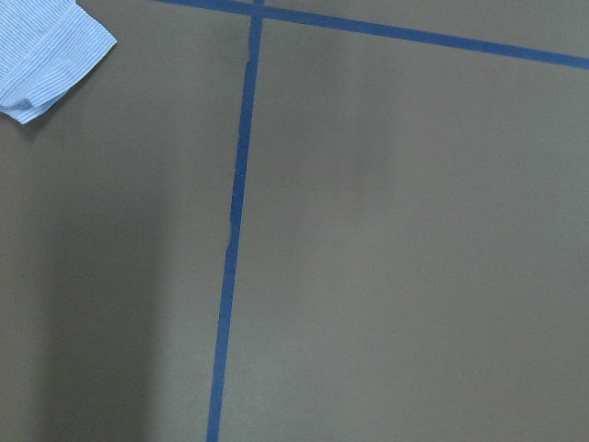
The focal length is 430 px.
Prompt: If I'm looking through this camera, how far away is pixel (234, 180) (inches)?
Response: About 14.1 in.

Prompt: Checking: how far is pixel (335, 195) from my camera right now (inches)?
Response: About 14.5 in.

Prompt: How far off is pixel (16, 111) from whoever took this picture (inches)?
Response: About 13.0 in.

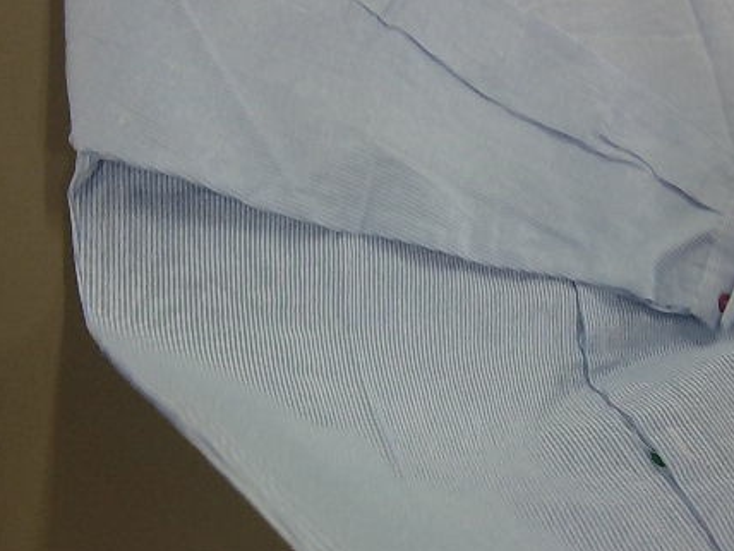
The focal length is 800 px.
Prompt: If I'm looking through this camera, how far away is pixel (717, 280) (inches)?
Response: About 19.2 in.

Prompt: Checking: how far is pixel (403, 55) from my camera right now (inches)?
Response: About 18.0 in.

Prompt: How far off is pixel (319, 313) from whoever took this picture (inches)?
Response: About 16.3 in.

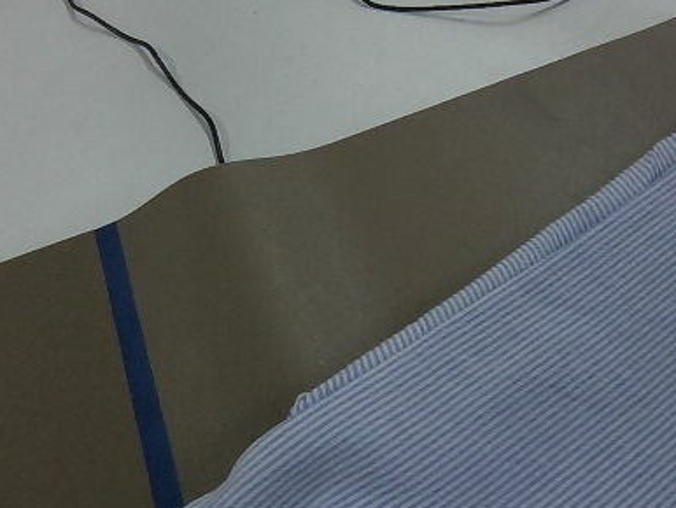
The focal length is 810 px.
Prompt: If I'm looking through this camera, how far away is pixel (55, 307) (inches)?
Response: About 13.4 in.

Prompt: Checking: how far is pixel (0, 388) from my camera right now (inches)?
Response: About 12.6 in.

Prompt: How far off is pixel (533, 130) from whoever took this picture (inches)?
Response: About 14.1 in.

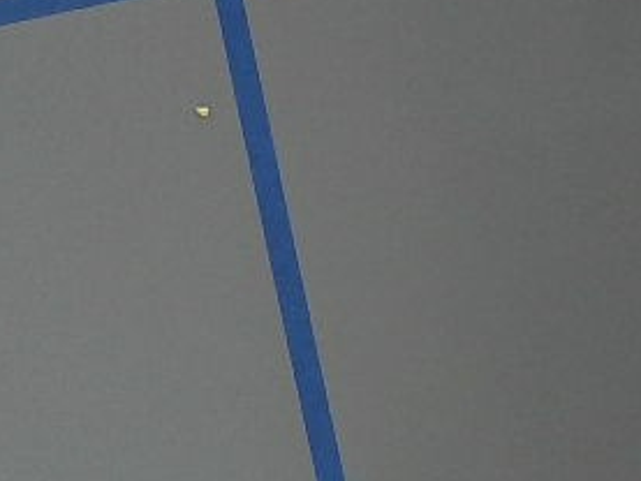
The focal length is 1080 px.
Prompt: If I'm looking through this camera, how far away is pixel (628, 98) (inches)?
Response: About 15.1 in.

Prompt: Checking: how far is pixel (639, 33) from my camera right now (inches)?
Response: About 15.1 in.

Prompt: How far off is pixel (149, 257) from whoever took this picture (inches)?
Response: About 15.0 in.

